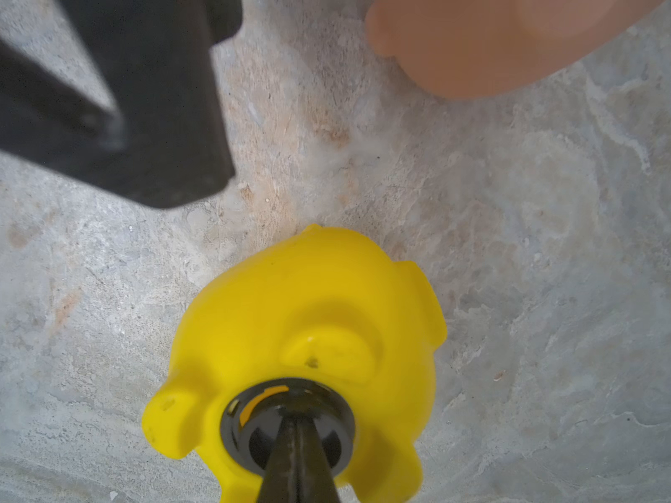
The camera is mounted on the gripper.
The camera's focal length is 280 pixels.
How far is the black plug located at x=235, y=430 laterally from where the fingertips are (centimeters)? 1.9cm to the left
